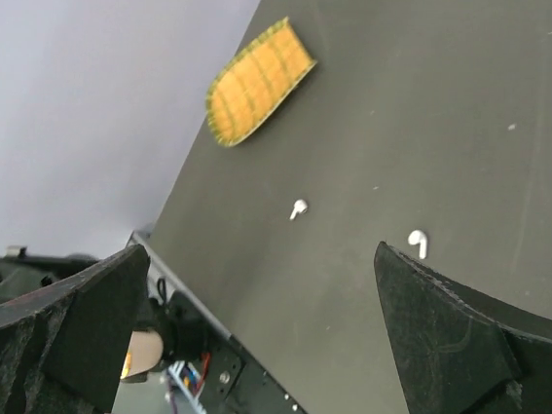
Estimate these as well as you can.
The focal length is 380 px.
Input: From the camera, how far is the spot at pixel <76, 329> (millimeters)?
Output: 93 mm
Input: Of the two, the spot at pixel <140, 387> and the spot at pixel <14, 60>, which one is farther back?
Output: The spot at pixel <140, 387>
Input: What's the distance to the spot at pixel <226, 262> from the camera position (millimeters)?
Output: 619 mm
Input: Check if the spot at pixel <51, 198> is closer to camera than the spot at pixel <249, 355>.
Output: No
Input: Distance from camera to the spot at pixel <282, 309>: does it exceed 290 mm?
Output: Yes
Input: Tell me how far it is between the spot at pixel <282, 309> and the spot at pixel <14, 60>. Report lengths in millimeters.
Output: 539 mm
